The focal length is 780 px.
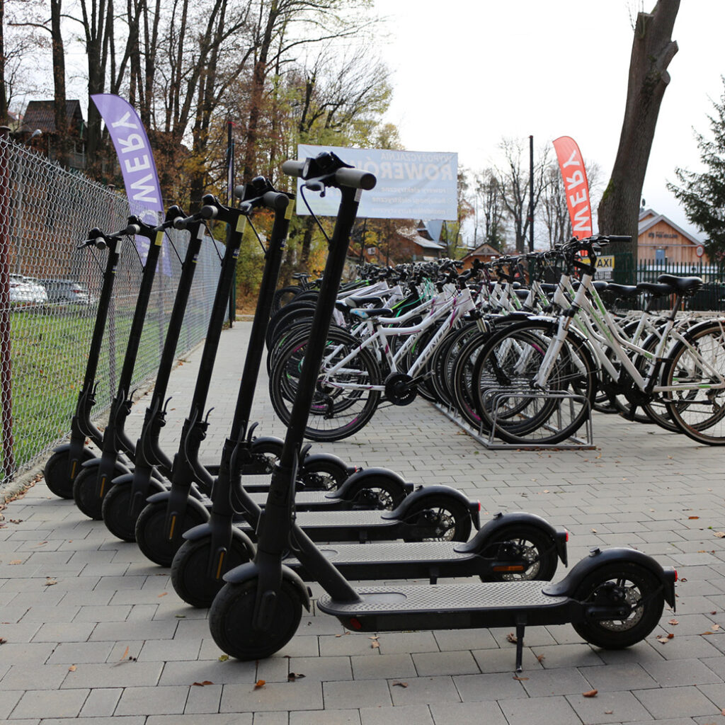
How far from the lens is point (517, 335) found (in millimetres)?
6480

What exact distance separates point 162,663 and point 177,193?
2764 cm

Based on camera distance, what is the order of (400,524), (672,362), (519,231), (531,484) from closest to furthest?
1. (400,524)
2. (531,484)
3. (672,362)
4. (519,231)

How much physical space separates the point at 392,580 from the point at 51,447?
3618mm

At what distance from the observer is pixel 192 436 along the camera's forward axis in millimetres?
3348

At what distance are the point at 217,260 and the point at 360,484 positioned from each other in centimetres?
1716

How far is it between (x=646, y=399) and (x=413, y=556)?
390 centimetres

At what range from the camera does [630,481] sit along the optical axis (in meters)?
5.46

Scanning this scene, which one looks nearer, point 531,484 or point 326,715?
point 326,715

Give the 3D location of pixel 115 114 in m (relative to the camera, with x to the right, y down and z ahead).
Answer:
(-2.86, -2.87, 9.00)

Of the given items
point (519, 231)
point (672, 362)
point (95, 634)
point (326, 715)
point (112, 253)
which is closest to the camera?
point (326, 715)

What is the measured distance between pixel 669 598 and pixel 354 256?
5169 cm

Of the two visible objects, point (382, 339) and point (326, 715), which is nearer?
point (326, 715)

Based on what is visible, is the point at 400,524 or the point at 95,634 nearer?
the point at 95,634

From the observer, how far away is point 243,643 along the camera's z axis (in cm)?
272

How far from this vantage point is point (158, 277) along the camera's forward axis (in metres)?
10.7

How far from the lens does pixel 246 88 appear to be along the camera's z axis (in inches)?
1208

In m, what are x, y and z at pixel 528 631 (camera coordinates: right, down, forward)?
(0.66, 1.06, 3.08)

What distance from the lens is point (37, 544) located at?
4.07 m

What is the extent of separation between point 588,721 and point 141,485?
2.31 m

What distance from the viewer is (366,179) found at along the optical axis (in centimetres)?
236

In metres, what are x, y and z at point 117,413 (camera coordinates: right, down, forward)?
(-1.30, 0.27, 4.15)

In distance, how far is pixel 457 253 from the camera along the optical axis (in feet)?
242
